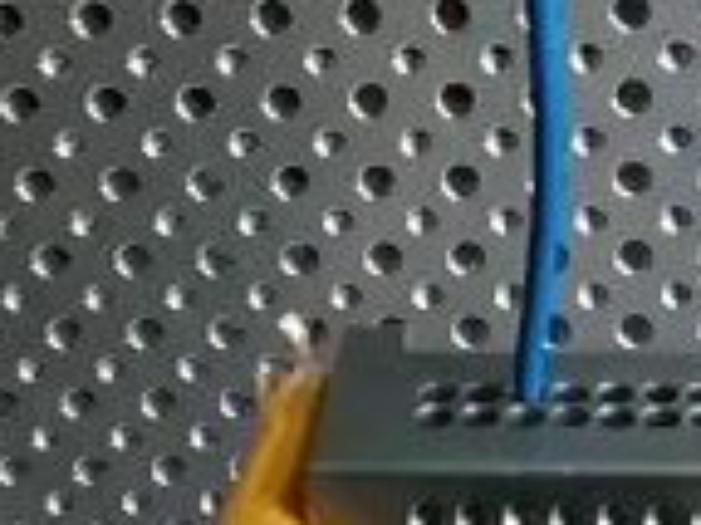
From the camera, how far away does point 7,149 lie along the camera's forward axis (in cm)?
35.8

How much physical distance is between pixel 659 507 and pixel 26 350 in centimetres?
29.0

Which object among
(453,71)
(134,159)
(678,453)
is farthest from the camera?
(134,159)

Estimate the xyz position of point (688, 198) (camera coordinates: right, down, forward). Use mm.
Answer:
(78, -15, 335)

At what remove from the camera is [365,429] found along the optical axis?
0.120m

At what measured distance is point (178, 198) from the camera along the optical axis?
357mm

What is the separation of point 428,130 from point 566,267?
47 millimetres

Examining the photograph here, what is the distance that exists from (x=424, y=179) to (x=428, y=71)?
0.088ft

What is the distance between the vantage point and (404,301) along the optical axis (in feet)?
1.181

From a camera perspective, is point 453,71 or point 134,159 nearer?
point 453,71

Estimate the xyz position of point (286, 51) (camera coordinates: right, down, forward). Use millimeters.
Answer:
(-14, -48, 336)

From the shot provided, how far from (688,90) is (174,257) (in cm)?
13.0

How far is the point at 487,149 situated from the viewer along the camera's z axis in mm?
339

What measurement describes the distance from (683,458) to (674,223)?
23.6cm

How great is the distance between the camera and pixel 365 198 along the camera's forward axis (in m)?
0.349

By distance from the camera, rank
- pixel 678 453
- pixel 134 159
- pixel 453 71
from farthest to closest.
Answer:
pixel 134 159 → pixel 453 71 → pixel 678 453

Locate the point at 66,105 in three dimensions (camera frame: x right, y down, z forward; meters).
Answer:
(-0.065, -0.036, 0.351)

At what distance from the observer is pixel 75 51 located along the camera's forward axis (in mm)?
344

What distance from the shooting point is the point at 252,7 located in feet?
1.091

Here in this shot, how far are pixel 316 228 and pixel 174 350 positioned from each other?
2.01 inches

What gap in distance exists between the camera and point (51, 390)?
15.26 inches
